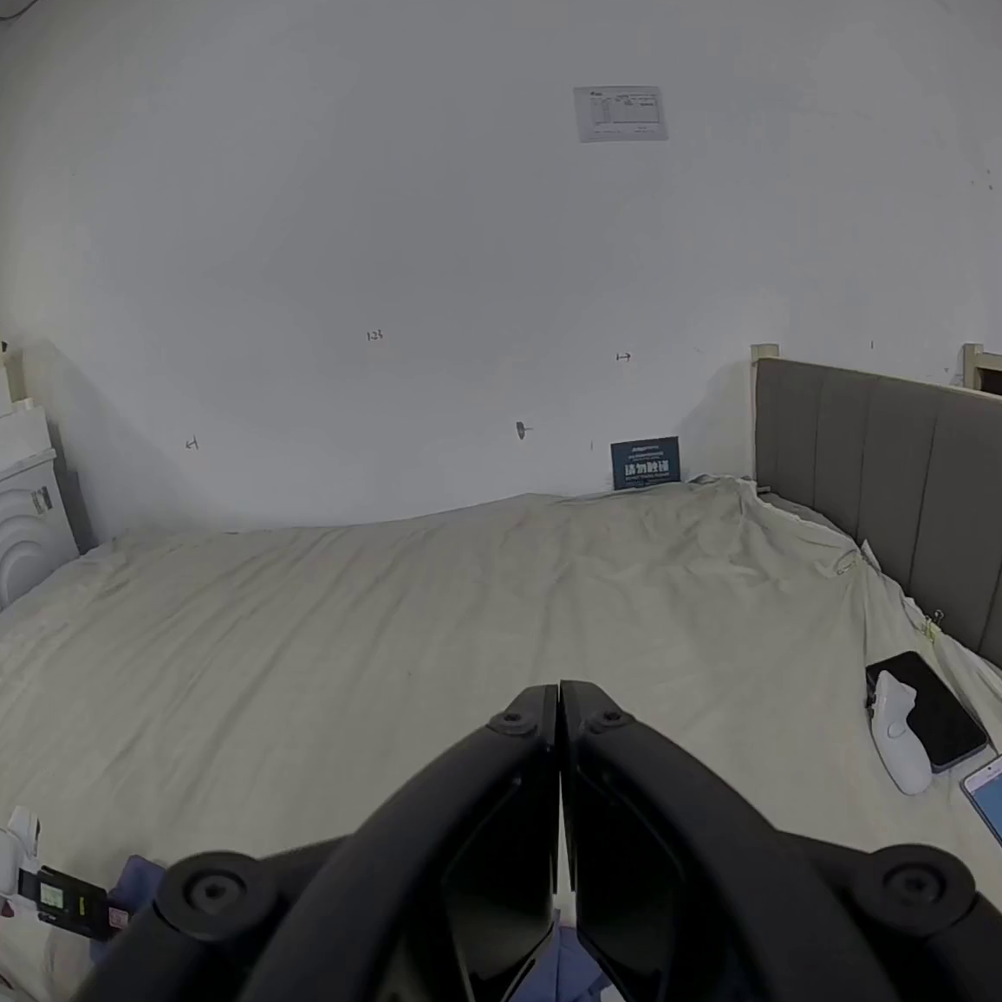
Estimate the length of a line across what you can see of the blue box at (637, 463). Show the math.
True size ≈ 17.8 cm
Edges: (613, 466), (679, 459)
Size in the image = sqrt((679 - 613)^2 + (466 - 459)^2) = 66 px
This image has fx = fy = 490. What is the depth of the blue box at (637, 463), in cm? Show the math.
Distance from the camera = focal length * true size / size in the image = 490 * 17.8 / 66 = 132.2 cm
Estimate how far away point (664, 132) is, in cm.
104.6
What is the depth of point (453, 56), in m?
0.954
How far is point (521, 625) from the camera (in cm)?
68.8
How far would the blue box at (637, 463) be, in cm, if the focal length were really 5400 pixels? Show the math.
Distance from the camera = focal length * true size / size in the image = 5400 * 17.8 / 66 = 1456.4 cm
